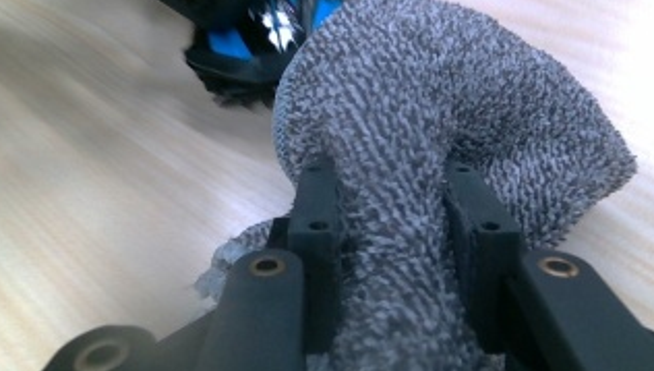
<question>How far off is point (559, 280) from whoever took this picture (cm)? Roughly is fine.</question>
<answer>6 centimeters</answer>
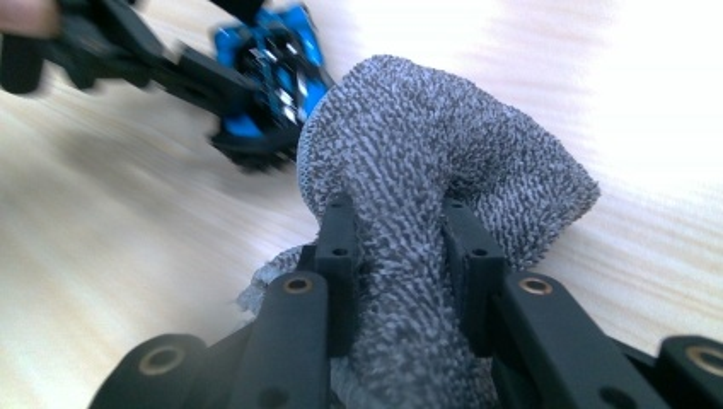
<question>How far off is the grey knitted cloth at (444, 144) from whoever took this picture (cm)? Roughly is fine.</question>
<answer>11 centimeters</answer>
